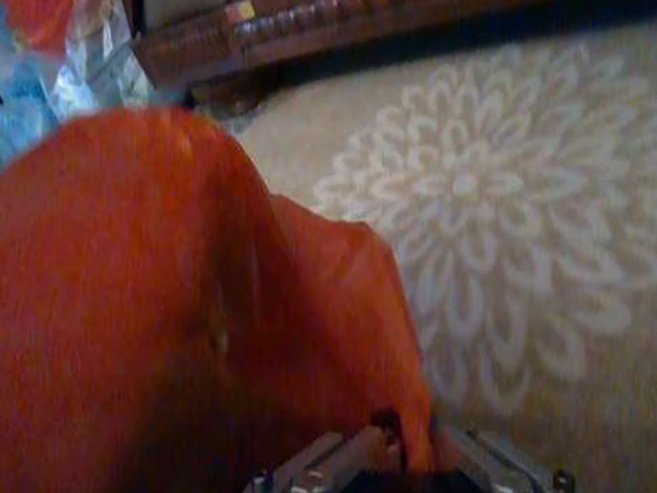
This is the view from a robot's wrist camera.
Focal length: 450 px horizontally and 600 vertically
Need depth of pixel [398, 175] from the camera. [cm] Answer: 58.4 cm.
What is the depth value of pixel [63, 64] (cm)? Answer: 96.9 cm.
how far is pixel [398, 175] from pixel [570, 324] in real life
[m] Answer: 0.277 m.
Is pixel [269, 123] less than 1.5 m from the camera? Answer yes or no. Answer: Yes.
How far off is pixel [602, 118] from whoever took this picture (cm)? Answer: 47.6 cm.
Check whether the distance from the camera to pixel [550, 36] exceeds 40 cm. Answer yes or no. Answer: Yes.
